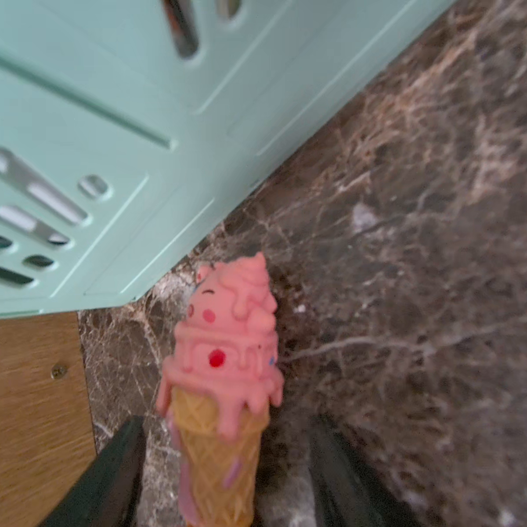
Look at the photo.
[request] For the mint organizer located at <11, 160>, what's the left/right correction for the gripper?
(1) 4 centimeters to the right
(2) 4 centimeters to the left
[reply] (2) 4 centimeters to the left
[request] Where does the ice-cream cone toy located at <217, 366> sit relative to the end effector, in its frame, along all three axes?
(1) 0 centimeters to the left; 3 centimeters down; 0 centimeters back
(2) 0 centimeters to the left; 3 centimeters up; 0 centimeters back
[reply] (2) 0 centimeters to the left; 3 centimeters up; 0 centimeters back
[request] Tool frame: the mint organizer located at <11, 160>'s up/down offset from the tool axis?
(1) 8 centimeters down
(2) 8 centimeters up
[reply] (2) 8 centimeters up
